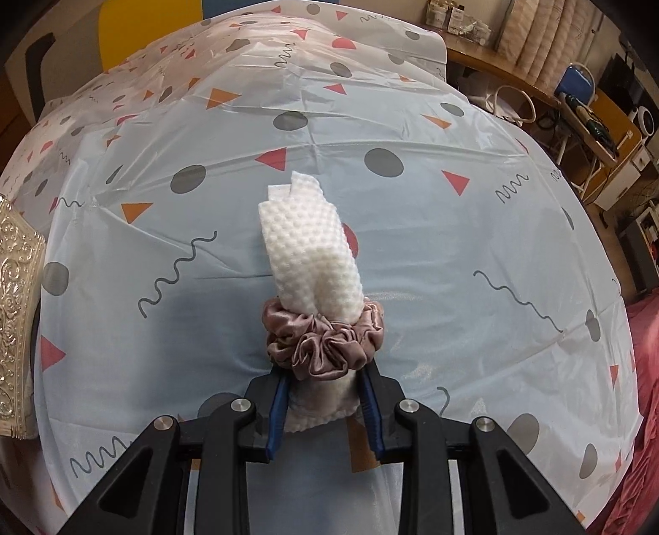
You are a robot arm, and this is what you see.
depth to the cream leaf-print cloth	not found
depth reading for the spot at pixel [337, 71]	25.6 centimetres
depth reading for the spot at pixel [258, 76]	20.6 centimetres
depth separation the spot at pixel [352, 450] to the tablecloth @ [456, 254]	5.4 centimetres
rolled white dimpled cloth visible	yep
